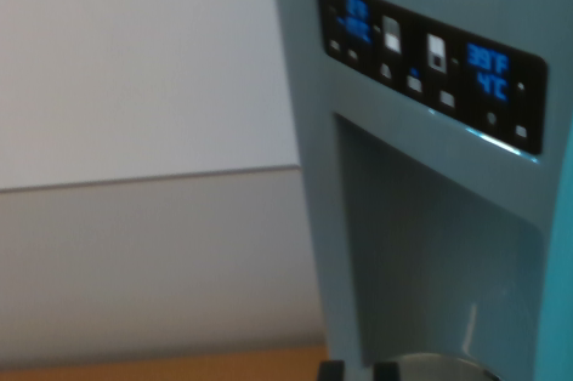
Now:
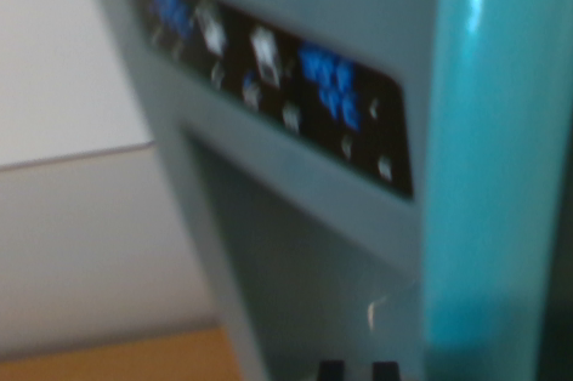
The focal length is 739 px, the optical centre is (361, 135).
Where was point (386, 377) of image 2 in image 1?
on the gripper
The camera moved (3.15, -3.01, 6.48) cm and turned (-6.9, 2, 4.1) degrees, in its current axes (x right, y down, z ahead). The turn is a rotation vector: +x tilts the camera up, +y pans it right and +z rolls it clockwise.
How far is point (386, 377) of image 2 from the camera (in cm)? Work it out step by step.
Match in image 1: it moves with the camera, so can't triangulate
Depth ≈ 13.9 cm
